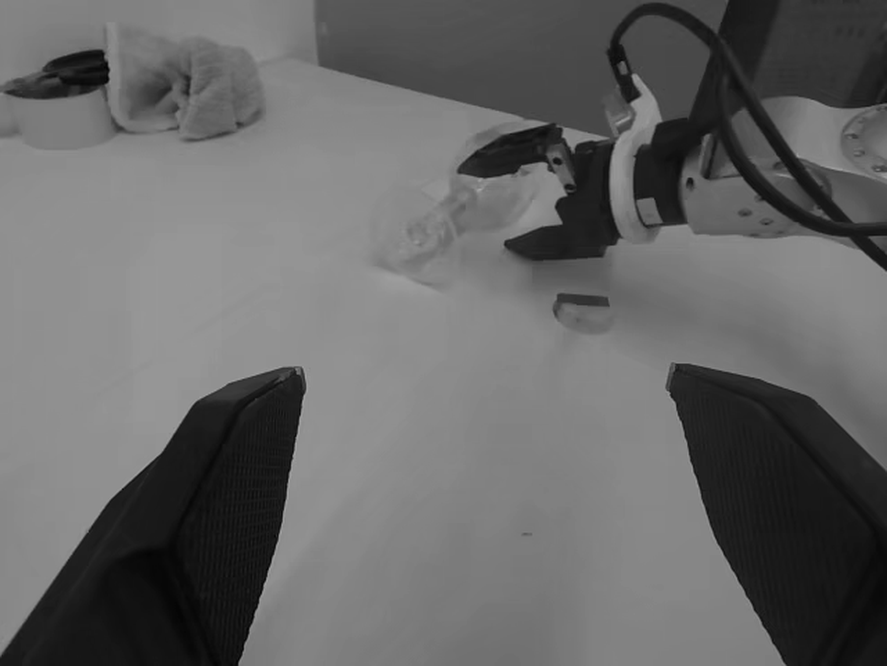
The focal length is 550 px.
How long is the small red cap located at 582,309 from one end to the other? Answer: approx. 4.1 cm
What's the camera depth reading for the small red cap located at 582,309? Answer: approx. 36.3 cm
